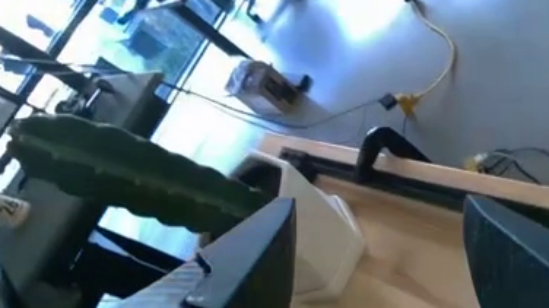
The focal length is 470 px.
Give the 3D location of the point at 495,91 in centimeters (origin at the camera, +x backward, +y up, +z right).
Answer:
(-160.1, 22.4, 79.3)

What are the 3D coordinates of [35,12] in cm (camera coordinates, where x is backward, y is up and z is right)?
(-331.5, 94.0, -155.9)

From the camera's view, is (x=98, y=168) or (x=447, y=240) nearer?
(x=98, y=168)

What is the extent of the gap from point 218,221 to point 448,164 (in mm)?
1297

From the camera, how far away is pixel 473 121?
160.8 cm

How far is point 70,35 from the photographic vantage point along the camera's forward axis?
11.102 ft

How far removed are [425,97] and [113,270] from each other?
1359 mm

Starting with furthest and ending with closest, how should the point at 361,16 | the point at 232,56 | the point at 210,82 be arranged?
the point at 210,82, the point at 232,56, the point at 361,16

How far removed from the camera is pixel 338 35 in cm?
261.0

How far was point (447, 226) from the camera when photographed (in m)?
0.473

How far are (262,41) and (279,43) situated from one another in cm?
24.4

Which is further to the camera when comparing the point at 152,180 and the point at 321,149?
the point at 321,149

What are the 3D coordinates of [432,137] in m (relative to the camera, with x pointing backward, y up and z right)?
(-1.722, 0.060, 0.598)

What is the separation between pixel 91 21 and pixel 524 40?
2.871 meters

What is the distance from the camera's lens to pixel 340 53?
250.0cm

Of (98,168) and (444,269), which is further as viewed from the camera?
(444,269)

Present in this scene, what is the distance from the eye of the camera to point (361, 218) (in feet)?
1.873

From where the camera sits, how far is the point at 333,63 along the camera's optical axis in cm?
251.2

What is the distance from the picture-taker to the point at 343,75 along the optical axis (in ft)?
7.827

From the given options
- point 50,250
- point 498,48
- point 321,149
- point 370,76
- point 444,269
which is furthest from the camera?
point 370,76

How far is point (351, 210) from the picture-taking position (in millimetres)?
590

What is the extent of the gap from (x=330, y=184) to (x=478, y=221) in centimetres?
55.2

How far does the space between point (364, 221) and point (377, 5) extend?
215.6cm
